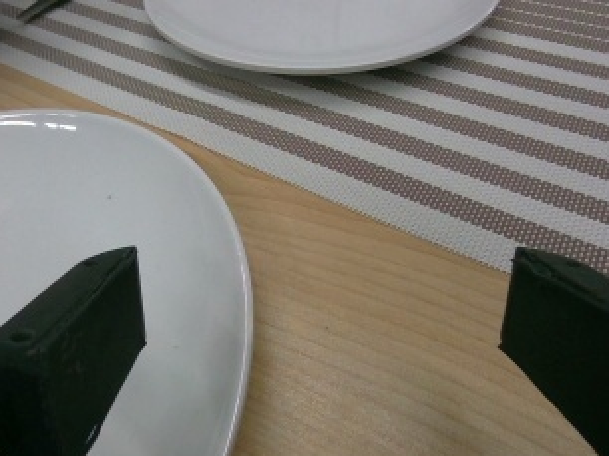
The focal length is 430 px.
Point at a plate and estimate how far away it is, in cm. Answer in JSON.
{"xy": [299, 36], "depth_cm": 23.3}
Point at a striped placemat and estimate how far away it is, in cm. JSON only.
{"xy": [522, 140], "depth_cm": 18.1}
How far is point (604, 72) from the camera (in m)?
0.204
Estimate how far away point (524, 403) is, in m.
0.121
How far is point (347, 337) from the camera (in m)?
0.136
